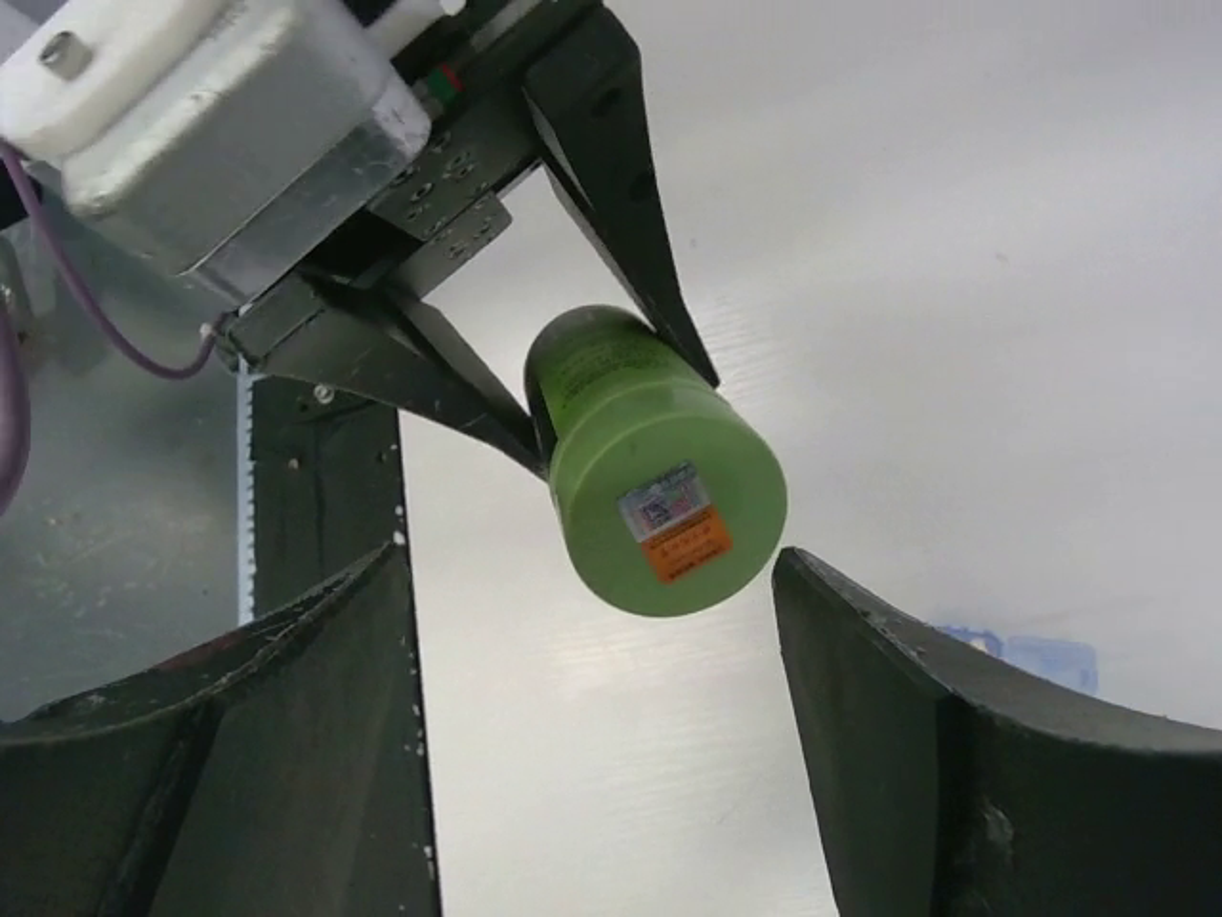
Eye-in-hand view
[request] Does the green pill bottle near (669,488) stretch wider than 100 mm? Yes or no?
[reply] No.
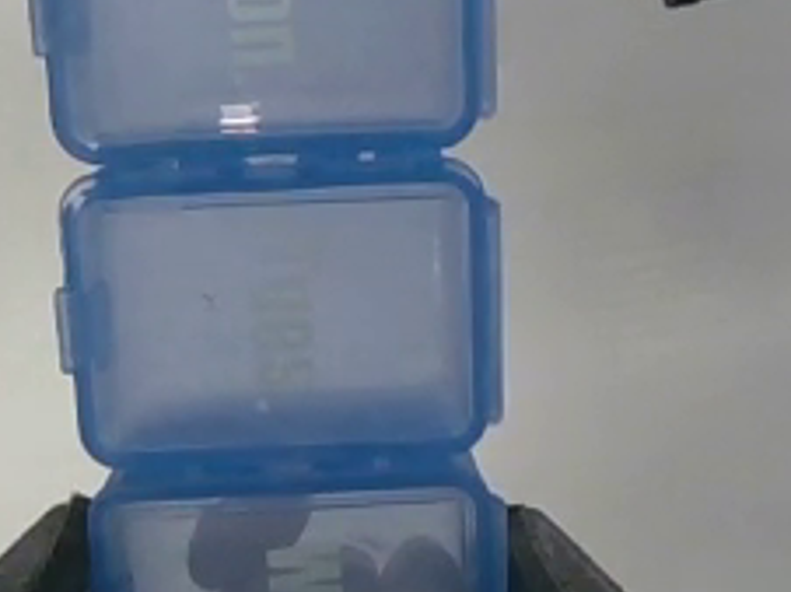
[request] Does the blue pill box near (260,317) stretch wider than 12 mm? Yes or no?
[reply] Yes.
